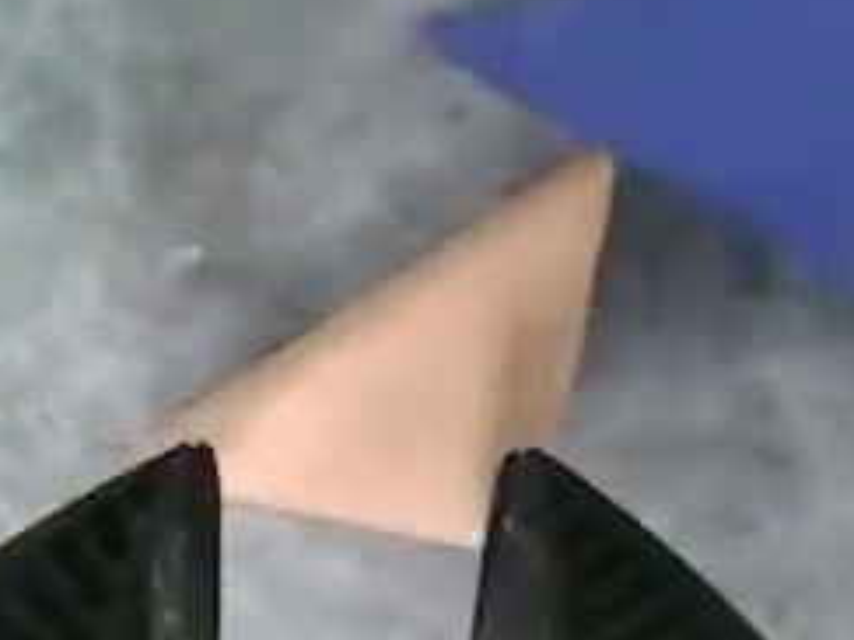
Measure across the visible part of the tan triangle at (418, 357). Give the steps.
True size ≈ 1.7 cm
Edge pixels: (375, 291), (491, 470)
Size in pixels = √((491 − 375)² + (470 − 291)²) = 213 px
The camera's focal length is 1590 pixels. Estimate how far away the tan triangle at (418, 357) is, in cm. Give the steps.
Depth = focal length × true size ÷ size in pixels = 1590 × 1.7 ÷ 213 = 12.7 cm
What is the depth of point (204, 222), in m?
0.132
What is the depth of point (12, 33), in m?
0.129
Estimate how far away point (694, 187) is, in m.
0.120
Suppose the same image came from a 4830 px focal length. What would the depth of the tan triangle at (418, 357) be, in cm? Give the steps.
Depth = focal length × true size ÷ size in pixels = 4830 × 1.7 ÷ 213 = 38.5 cm
